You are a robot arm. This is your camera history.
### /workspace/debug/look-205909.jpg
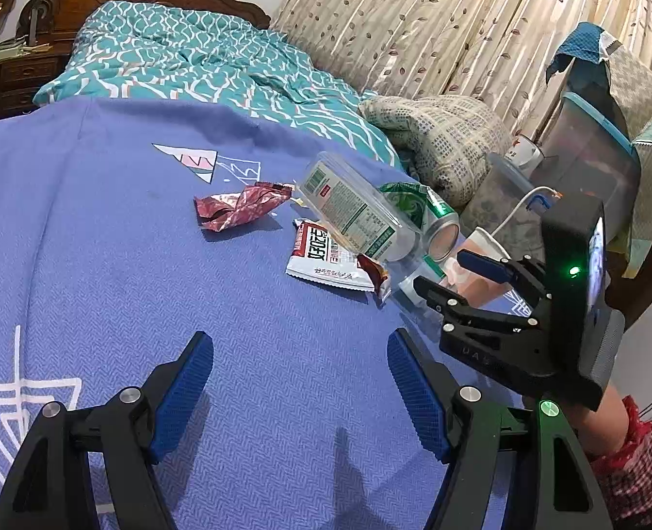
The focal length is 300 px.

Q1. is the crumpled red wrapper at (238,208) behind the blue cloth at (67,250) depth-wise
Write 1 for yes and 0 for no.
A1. 1

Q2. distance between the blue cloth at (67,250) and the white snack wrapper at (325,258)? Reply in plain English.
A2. The vector from the blue cloth at (67,250) to the white snack wrapper at (325,258) has a length of 202 millimetres.

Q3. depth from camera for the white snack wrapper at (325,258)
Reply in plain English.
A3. From where the picture was taken, the white snack wrapper at (325,258) is about 254 millimetres away.

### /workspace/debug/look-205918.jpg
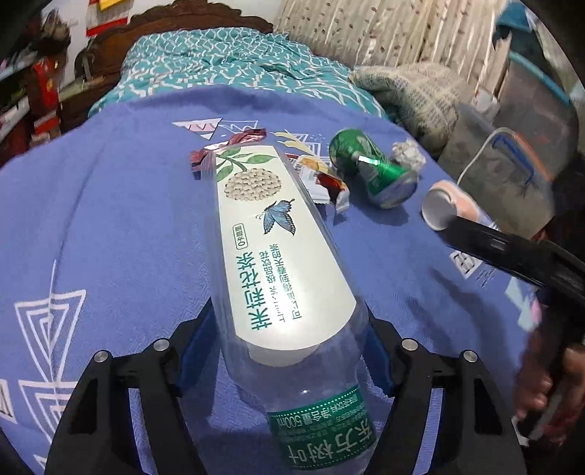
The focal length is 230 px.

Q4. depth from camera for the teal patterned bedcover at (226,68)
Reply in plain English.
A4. The teal patterned bedcover at (226,68) sits 700 millimetres from the camera.

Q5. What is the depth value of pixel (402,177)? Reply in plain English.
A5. Along the camera's viewing axis, pixel (402,177) is 190 millimetres out.

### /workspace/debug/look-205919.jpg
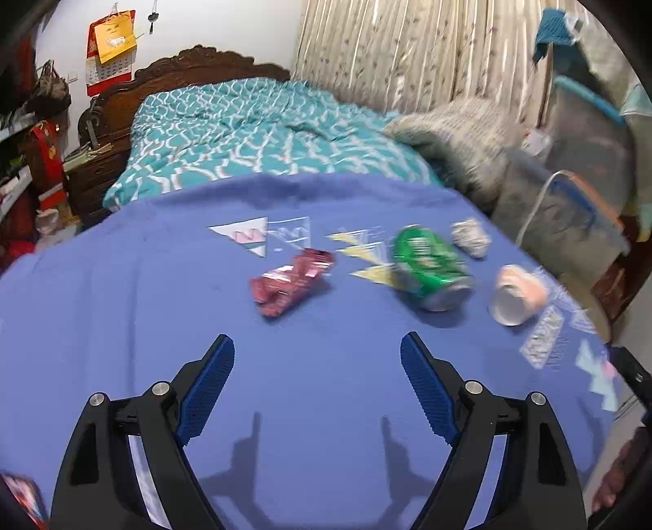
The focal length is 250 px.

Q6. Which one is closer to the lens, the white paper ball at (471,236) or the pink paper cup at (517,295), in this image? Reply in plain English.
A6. Weighing the white paper ball at (471,236) against the pink paper cup at (517,295) for camera distance, the nearer is the pink paper cup.

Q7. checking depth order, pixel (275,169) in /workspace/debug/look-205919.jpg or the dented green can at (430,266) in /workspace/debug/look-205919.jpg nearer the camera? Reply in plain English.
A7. Checking pixel (275,169) in /workspace/debug/look-205919.jpg against the dented green can at (430,266) in /workspace/debug/look-205919.jpg, the one with less depth is the dented green can at (430,266) in /workspace/debug/look-205919.jpg.

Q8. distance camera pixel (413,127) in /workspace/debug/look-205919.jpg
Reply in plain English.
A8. Measured from the camera, pixel (413,127) in /workspace/debug/look-205919.jpg is 650 millimetres away.

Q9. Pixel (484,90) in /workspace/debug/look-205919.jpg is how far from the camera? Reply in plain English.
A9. Measured from the camera, pixel (484,90) in /workspace/debug/look-205919.jpg is 811 millimetres away.

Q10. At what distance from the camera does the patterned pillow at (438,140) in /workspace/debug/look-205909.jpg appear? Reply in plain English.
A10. The patterned pillow at (438,140) in /workspace/debug/look-205909.jpg is at a depth of 693 millimetres.

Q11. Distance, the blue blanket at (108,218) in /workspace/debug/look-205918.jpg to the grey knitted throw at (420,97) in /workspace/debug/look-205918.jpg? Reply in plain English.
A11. Straight-line distance, the blue blanket at (108,218) in /workspace/debug/look-205918.jpg to the grey knitted throw at (420,97) in /workspace/debug/look-205918.jpg: 788 millimetres.

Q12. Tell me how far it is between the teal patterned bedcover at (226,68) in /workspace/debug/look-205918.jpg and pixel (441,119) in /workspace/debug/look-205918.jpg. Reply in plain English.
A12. The direct distance between the teal patterned bedcover at (226,68) in /workspace/debug/look-205918.jpg and pixel (441,119) in /workspace/debug/look-205918.jpg works out to 816 millimetres.

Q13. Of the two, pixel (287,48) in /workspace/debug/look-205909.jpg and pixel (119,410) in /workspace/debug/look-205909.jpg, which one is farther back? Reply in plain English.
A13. Between pixel (287,48) in /workspace/debug/look-205909.jpg and pixel (119,410) in /workspace/debug/look-205909.jpg, the object deeper in the scene is pixel (287,48) in /workspace/debug/look-205909.jpg.

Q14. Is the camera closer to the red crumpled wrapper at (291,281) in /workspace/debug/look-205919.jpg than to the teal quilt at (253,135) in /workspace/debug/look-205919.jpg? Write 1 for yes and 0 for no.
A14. 1

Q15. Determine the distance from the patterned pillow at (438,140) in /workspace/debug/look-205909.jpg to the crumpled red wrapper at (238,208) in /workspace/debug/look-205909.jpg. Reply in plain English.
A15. A string stretched from the patterned pillow at (438,140) in /workspace/debug/look-205909.jpg to the crumpled red wrapper at (238,208) in /workspace/debug/look-205909.jpg would measure 646 millimetres.

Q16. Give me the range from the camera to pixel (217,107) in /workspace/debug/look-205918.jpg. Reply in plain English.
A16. Pixel (217,107) in /workspace/debug/look-205918.jpg appears at a camera distance of 348 millimetres.

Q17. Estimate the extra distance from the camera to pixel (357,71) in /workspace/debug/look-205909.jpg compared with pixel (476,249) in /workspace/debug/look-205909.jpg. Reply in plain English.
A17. The additional distance from the camera to pixel (357,71) in /workspace/debug/look-205909.jpg, beyond pixel (476,249) in /workspace/debug/look-205909.jpg, is 1209 millimetres.

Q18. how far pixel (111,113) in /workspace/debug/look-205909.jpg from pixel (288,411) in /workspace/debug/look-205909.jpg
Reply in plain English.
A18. A straight line from pixel (111,113) in /workspace/debug/look-205909.jpg to pixel (288,411) in /workspace/debug/look-205909.jpg would be 414 millimetres long.

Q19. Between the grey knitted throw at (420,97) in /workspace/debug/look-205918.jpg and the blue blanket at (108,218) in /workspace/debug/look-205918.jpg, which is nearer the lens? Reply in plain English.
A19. Of the blue blanket at (108,218) in /workspace/debug/look-205918.jpg and the grey knitted throw at (420,97) in /workspace/debug/look-205918.jpg, the camera is closer to the blue blanket.

